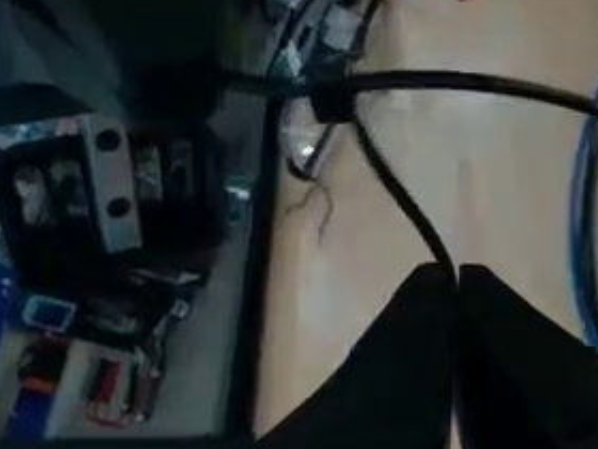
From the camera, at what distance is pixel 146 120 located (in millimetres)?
91

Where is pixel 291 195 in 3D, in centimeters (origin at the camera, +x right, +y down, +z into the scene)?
(-0.4, -2.1, 50.9)

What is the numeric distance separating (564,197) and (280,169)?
335 mm

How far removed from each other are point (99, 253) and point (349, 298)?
0.20 metres

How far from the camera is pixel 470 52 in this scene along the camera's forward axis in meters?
0.34

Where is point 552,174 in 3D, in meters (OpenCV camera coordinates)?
(0.094, -0.018, 0.246)

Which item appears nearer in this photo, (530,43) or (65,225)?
(65,225)

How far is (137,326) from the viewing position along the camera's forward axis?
401.5cm

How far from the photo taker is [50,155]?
0.17 metres

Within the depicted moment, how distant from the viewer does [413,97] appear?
37.9 centimetres

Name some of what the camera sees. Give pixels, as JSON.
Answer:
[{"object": "ziptie strip", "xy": [404, 202]}]

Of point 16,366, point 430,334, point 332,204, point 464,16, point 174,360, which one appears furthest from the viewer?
point 16,366

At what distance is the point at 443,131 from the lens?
33.4 cm

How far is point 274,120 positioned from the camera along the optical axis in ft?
1.94

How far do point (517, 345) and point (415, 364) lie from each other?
1.3cm

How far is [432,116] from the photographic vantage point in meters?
0.35

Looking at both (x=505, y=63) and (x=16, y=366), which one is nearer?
(x=505, y=63)

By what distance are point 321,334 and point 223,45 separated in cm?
30.3
